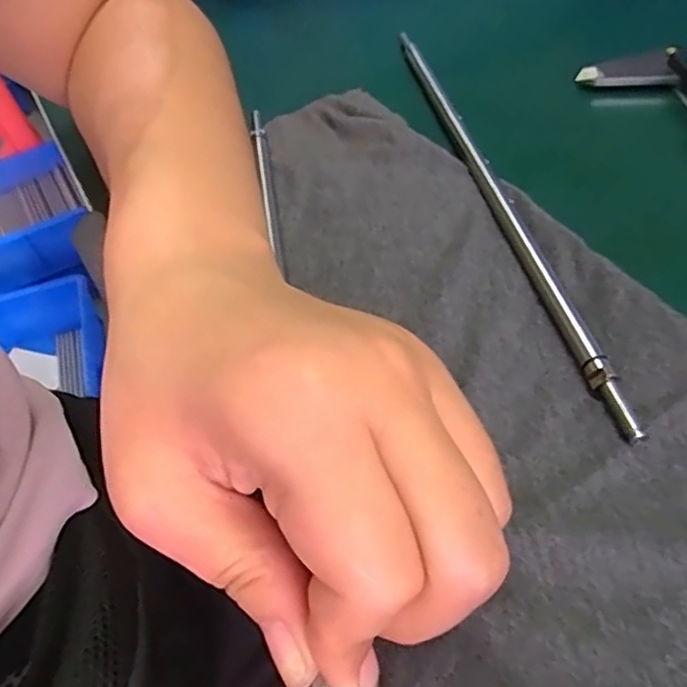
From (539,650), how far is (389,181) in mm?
183

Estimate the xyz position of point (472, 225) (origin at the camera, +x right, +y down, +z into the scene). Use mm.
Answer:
(49, -45, 235)

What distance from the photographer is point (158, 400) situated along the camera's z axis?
0.133 metres

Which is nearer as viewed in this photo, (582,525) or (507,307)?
(582,525)

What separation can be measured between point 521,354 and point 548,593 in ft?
0.242

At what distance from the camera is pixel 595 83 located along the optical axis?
30.5 centimetres

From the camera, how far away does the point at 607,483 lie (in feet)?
0.535

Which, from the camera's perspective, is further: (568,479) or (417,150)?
(417,150)

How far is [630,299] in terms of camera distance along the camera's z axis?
0.195 metres

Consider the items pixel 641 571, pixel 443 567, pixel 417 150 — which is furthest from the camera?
pixel 417 150

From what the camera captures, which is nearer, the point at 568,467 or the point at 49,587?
the point at 568,467

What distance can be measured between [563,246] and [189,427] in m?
0.150

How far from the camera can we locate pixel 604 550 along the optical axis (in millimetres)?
149

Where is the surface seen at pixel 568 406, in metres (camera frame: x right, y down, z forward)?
(0.066, 0.018, 0.180)

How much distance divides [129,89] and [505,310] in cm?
15.3

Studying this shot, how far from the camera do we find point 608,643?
0.137 meters

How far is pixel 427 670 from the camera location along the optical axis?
0.445ft

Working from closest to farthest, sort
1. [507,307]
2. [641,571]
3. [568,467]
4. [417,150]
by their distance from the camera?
[641,571], [568,467], [507,307], [417,150]

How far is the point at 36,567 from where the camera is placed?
278 millimetres

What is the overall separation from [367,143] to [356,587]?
8.45 inches

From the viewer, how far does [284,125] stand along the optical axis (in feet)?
0.997

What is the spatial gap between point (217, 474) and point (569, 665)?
8.8cm

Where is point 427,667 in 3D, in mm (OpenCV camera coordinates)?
(18, 71, 136)
